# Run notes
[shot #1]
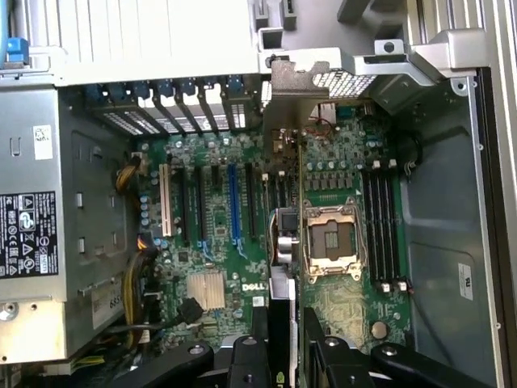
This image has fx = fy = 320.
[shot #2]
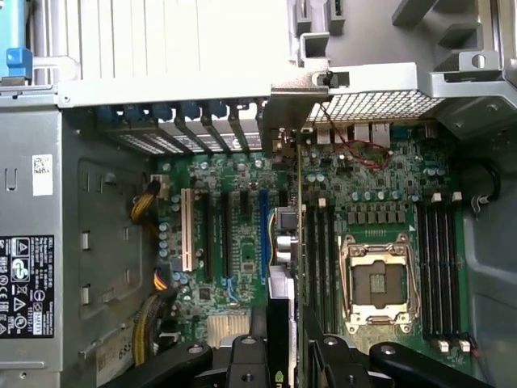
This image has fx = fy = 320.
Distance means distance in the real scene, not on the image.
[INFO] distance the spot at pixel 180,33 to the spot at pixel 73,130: 219 mm
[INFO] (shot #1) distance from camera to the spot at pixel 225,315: 382 mm
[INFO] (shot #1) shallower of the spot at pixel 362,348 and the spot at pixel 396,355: The spot at pixel 396,355
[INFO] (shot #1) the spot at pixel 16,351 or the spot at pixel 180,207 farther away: The spot at pixel 180,207
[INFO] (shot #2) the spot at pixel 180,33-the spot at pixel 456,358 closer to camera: The spot at pixel 456,358
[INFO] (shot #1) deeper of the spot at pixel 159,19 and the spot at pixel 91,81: The spot at pixel 159,19
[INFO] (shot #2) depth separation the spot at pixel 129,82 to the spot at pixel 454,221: 129 mm
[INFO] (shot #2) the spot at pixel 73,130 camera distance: 215 mm
